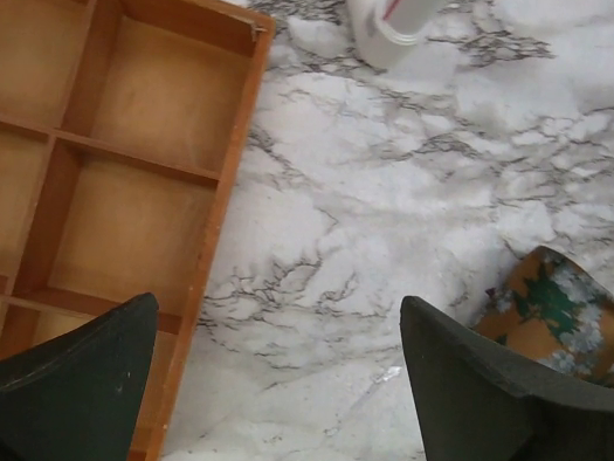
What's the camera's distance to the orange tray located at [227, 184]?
235 mm

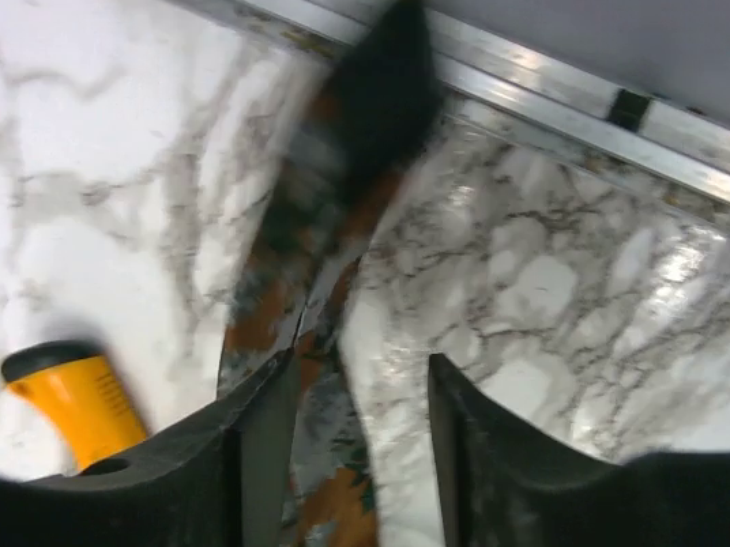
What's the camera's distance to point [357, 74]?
193 mm

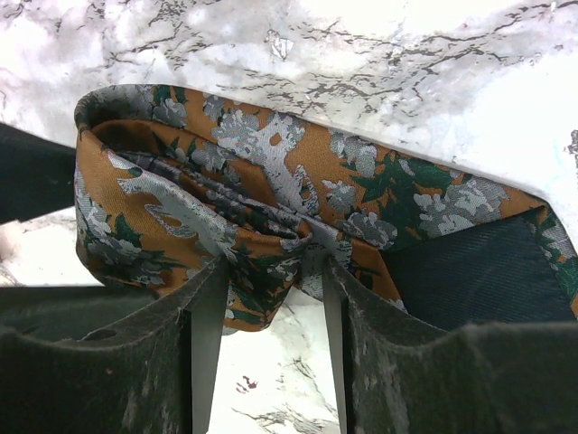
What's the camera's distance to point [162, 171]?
143 mm

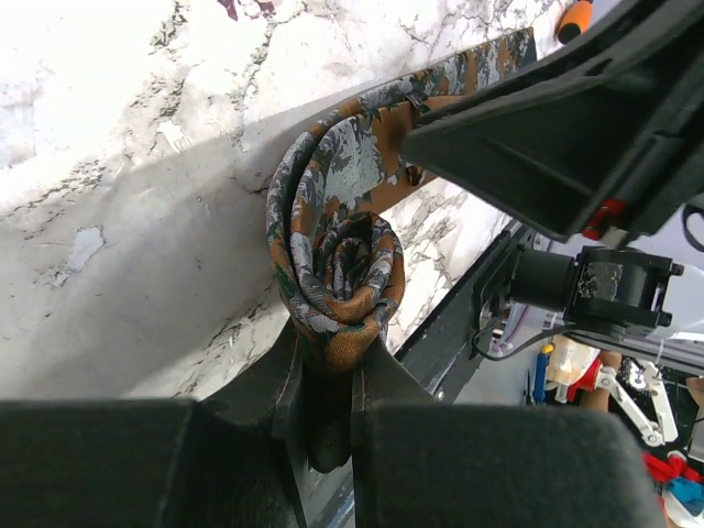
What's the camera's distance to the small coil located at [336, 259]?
140 mm

